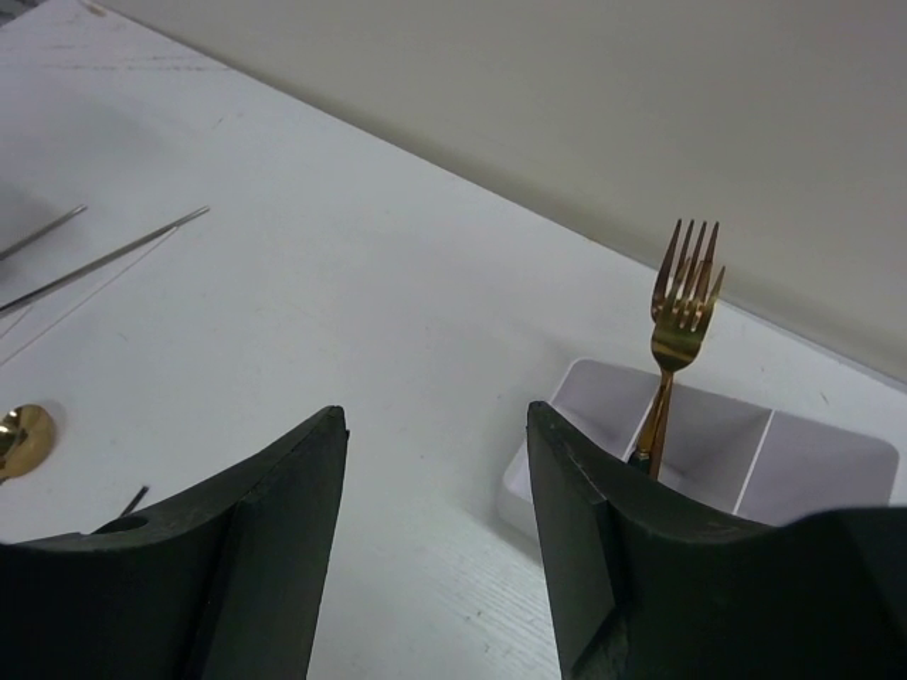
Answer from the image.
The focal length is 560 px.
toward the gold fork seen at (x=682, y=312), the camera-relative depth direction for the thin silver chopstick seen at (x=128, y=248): closer
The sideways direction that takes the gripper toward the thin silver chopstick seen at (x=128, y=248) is left.
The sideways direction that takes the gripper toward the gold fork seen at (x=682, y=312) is right.
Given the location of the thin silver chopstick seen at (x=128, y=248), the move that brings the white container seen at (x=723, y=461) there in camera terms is 41 centimetres to the left, 14 centimetres up and 15 centimetres forward.
